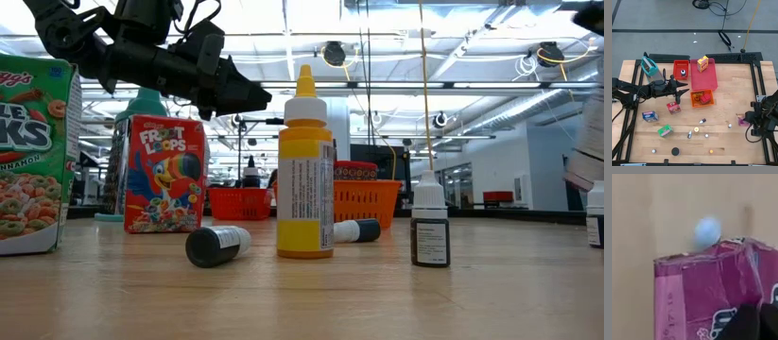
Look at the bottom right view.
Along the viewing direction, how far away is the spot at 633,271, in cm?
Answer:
It's roughly 26.4 centimeters from the lens.
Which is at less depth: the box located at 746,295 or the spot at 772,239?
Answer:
The box located at 746,295 is closer.
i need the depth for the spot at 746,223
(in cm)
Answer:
Depth: 26.9 centimeters.
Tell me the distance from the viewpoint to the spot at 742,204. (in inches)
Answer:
10.7 inches, roughly.
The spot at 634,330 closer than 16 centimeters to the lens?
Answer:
no
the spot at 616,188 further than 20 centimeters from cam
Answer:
yes
